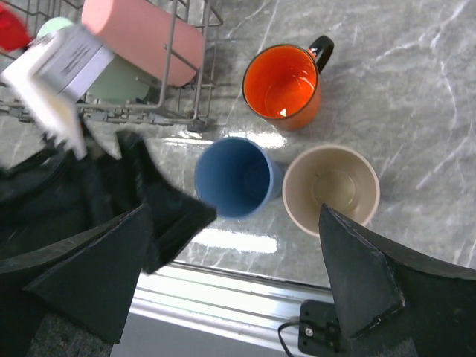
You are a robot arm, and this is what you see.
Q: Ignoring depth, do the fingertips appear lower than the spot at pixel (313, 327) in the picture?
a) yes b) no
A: b)
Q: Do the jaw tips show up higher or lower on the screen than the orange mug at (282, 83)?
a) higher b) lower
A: b)
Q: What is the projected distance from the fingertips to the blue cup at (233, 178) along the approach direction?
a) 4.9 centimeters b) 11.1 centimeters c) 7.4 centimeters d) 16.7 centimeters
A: d)
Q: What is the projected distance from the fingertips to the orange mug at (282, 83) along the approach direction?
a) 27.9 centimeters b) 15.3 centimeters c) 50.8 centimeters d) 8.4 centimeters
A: a)
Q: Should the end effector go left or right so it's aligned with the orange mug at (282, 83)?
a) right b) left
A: a)
